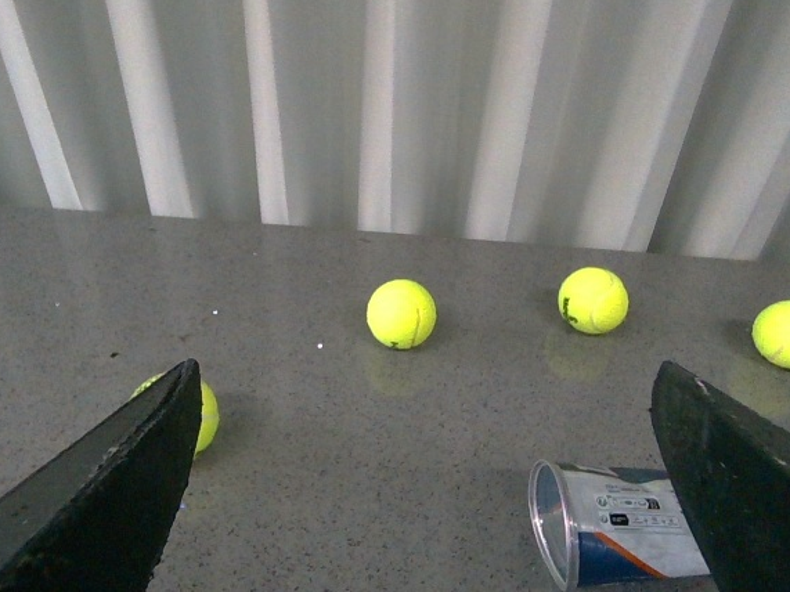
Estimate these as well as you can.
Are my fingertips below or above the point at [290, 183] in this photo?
Below
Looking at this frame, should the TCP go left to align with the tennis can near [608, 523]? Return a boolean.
False
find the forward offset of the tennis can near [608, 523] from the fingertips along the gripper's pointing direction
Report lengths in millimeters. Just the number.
124
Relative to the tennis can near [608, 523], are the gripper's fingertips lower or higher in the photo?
Higher
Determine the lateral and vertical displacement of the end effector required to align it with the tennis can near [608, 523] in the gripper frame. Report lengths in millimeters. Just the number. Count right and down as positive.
[129, 219]
